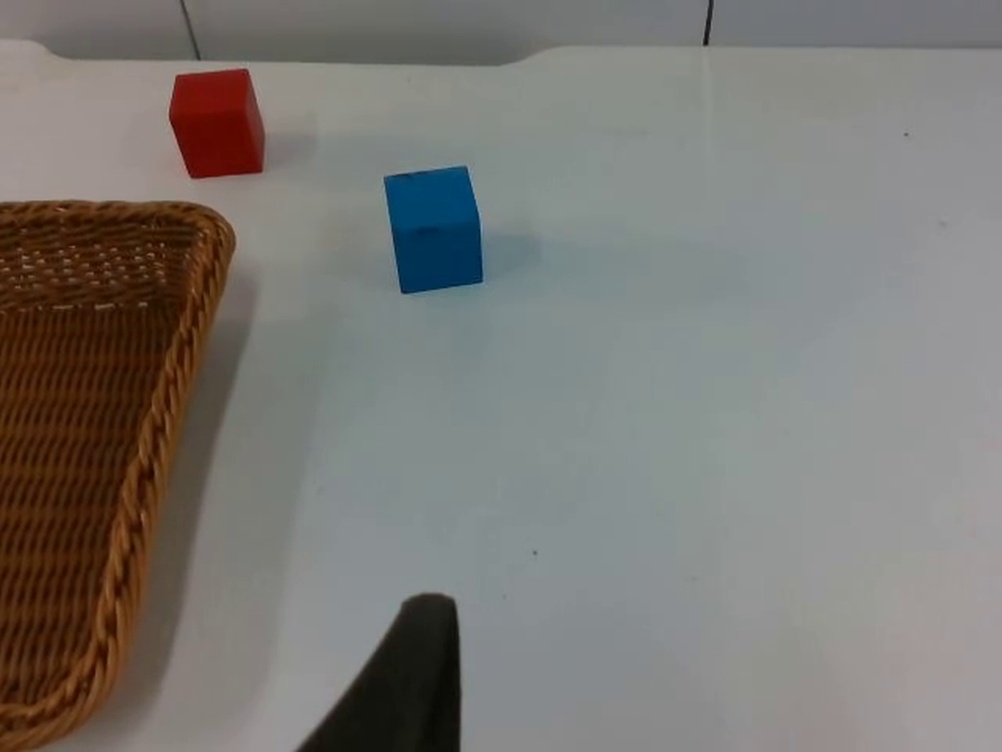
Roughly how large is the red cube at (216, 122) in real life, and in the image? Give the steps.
True size ≈ 6.5 cm
Endpoints: (212, 73), (221, 174)
Apparent size = √((221 − 212)² + (174 − 73)²) = 101 px
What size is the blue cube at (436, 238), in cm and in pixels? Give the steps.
True size ≈ 6.6 cm
Endpoints: (427, 172), (444, 286)
Apparent size = √((444 − 427)² + (286 − 172)²) = 115 px
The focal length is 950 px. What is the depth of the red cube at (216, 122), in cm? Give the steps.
Distance from the camera = focal length × true size ÷ apparent size = 950 × 6.5 ÷ 101 = 61.1 cm
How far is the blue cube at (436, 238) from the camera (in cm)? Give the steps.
Distance from the camera = focal length × true size ÷ apparent size = 950 × 6.6 ÷ 115 = 54.5 cm
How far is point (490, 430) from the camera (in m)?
0.50
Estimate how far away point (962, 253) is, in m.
0.57
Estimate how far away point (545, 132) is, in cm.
66.9
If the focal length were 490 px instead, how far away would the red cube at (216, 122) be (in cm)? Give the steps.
Distance from the camera = focal length × true size ÷ apparent size = 490 × 6.5 ÷ 101 = 31.5 cm
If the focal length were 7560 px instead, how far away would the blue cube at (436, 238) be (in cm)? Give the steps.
Distance from the camera = focal length × true size ÷ apparent size = 7560 × 6.6 ÷ 115 = 433.9 cm
